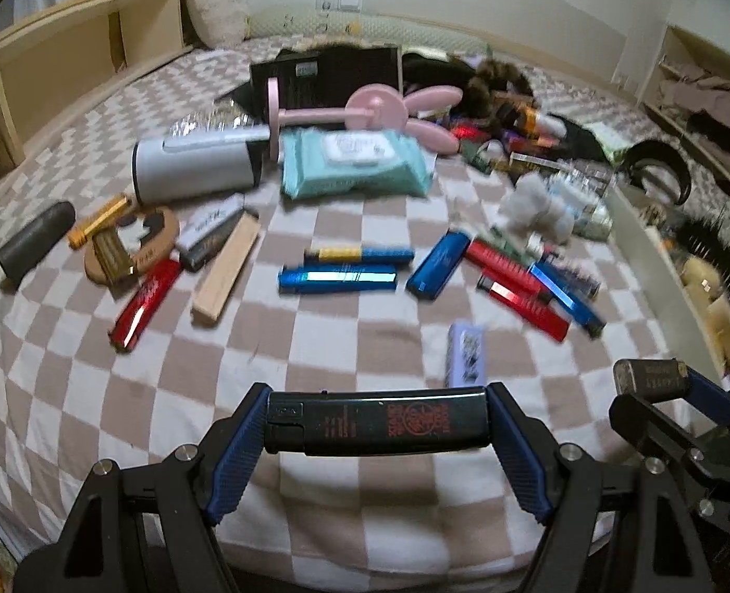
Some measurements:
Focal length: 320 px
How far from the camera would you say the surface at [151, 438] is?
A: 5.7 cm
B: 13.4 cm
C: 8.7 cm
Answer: B
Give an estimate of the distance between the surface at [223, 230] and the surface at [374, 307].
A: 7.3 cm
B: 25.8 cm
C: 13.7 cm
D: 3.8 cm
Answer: C
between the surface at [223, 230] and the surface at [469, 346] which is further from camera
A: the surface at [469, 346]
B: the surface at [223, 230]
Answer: B
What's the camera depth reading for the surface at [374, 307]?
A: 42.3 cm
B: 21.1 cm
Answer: B
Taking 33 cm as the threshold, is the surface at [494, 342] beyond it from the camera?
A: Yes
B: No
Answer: B
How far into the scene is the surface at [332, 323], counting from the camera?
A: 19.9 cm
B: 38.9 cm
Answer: A
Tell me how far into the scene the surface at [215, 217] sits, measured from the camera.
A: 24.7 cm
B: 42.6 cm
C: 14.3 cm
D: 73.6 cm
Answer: A
